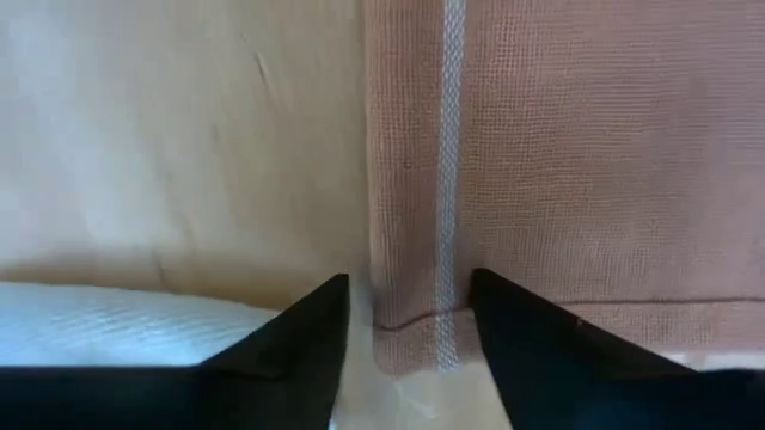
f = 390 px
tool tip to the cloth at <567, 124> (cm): 5.7
